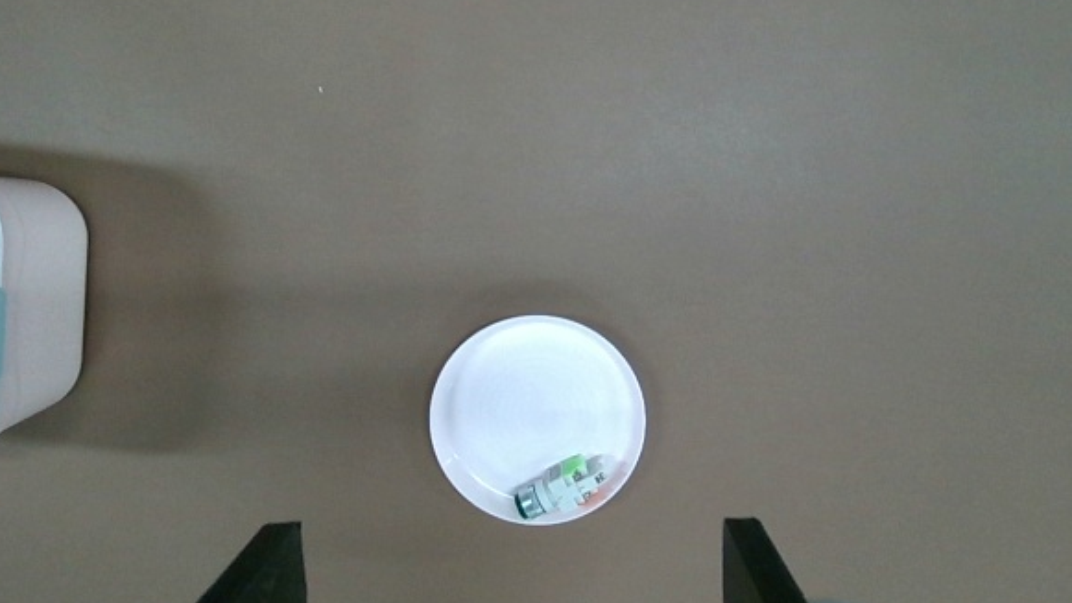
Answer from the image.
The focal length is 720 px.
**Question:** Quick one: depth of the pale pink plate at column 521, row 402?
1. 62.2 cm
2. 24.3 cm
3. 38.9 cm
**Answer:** 1

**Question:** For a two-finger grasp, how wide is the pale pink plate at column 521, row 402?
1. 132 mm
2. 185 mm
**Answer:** 2

